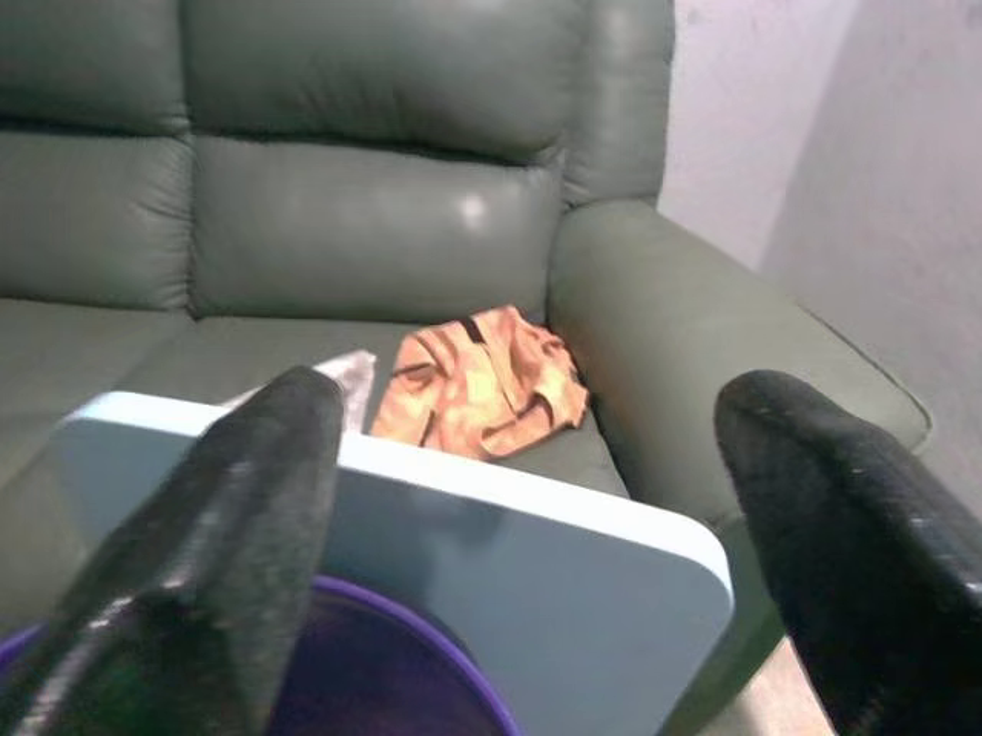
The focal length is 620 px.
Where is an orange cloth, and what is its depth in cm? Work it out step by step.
Position in the image: (482, 387)
Edge pixels: (378, 416), (572, 362)
Size in pixels = sqrt((572 - 378)^2 + (416 - 362)^2) = 201 px
Real size: about 23.6 cm
Distance from the camera = focal length * real size / size in pixels = 620 * 23.6 / 201 = 72.8 cm
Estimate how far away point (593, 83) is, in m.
0.882
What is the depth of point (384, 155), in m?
0.869
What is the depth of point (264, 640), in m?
0.068
